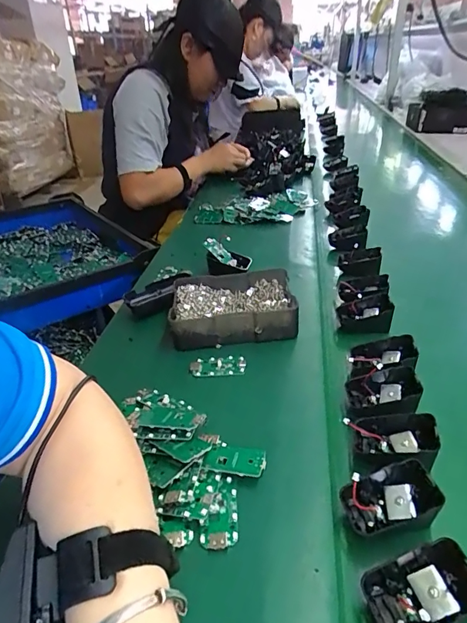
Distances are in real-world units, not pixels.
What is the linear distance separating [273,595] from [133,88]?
40.84 inches

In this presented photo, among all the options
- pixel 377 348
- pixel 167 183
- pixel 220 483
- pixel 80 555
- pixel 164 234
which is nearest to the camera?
pixel 80 555

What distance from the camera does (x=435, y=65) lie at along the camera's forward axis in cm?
205.3

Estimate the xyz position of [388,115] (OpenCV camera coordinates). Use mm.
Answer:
(757, -958, 2108)

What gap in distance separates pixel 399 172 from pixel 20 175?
3.620 ft

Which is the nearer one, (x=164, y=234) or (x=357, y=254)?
(x=357, y=254)

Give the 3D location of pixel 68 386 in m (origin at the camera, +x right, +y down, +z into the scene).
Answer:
(-0.119, 0.054, 0.311)

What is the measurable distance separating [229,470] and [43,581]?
0.165m

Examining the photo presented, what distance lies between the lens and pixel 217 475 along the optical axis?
0.372 metres

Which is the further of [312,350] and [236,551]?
[312,350]

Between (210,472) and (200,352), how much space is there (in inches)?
7.04

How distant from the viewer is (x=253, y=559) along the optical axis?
31.7 centimetres

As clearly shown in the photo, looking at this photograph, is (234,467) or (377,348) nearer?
(234,467)

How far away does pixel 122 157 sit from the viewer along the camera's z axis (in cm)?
99.1

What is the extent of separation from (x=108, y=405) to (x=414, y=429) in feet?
0.857

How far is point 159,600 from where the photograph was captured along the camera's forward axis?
9.19 inches

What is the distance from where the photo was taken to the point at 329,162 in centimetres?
126.0

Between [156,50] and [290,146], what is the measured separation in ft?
1.505

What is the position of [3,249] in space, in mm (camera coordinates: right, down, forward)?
(-546, -149, 1024)

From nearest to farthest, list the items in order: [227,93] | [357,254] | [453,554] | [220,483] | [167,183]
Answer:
[453,554] < [220,483] < [357,254] < [167,183] < [227,93]

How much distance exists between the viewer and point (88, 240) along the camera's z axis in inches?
40.92

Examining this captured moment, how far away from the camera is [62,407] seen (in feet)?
0.982

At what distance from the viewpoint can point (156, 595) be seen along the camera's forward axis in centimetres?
23.5
